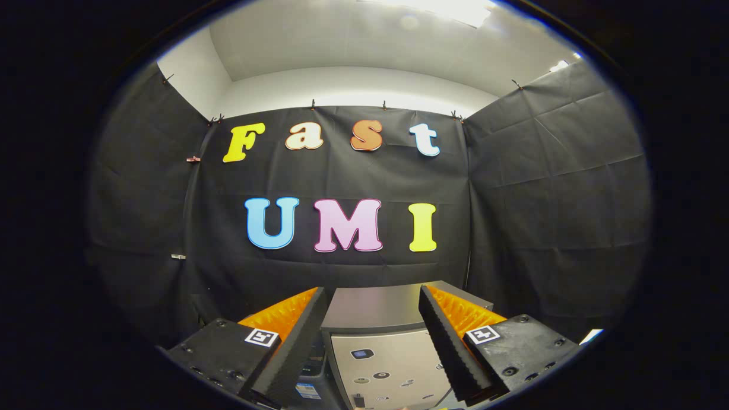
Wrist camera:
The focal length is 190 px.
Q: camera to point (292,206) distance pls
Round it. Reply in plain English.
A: Depth: 102 centimetres.
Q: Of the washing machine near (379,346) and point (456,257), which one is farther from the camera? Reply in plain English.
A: Point (456,257) is farther.
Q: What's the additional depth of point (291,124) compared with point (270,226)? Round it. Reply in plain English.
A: Just about 20 centimetres.
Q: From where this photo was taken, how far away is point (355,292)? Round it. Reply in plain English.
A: Looks like 57 centimetres.
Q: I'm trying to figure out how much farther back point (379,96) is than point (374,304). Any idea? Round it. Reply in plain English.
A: About 110 centimetres.
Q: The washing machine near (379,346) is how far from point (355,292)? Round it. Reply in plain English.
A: It's about 26 centimetres.
